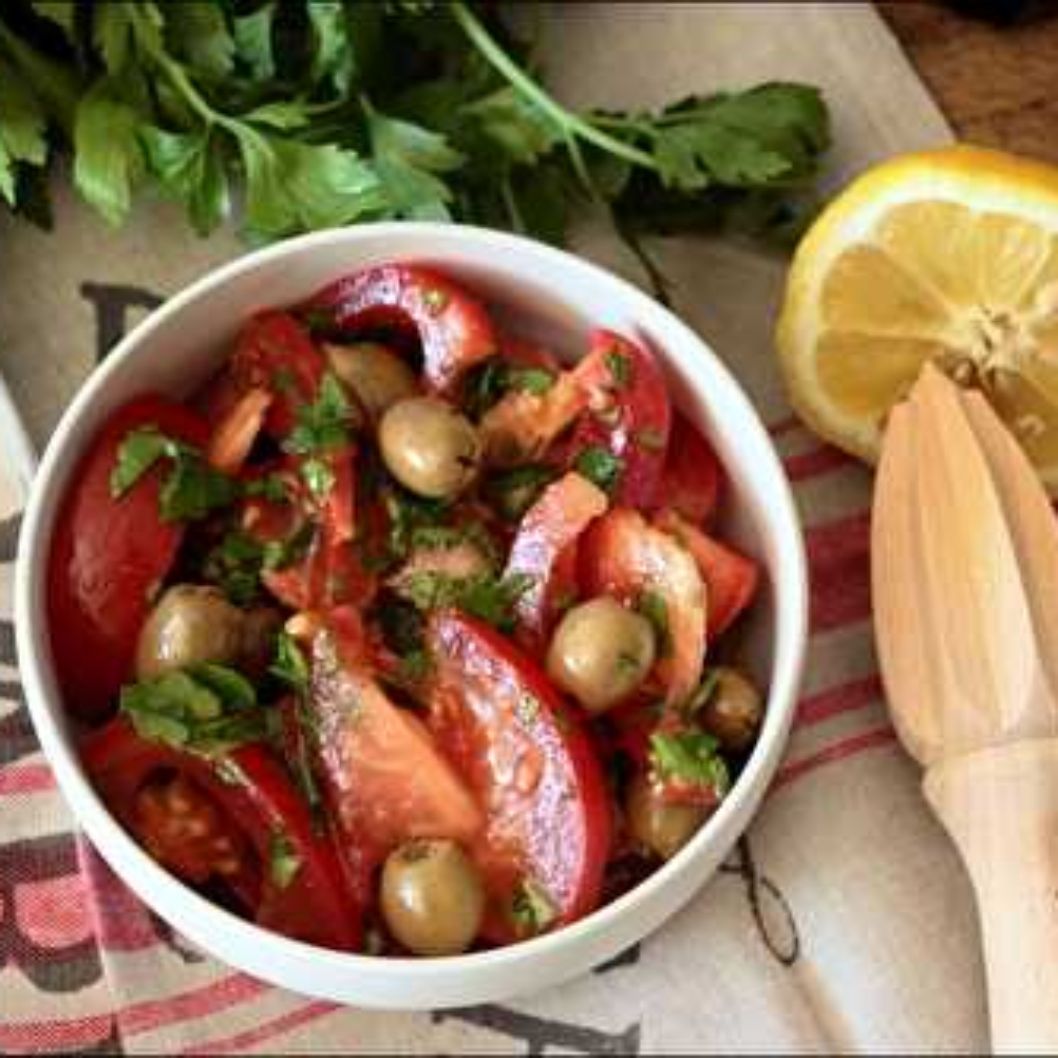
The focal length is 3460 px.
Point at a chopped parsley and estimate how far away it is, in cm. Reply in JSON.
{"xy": [197, 711], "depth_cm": 55.6}
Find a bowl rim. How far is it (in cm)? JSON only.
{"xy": [483, 958], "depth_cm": 54.3}
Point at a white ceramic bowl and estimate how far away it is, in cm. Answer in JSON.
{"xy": [536, 315], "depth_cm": 60.1}
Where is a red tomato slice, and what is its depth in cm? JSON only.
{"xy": [521, 771], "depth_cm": 55.7}
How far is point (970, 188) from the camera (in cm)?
58.7
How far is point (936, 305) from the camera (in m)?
0.601
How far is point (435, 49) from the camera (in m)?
0.631
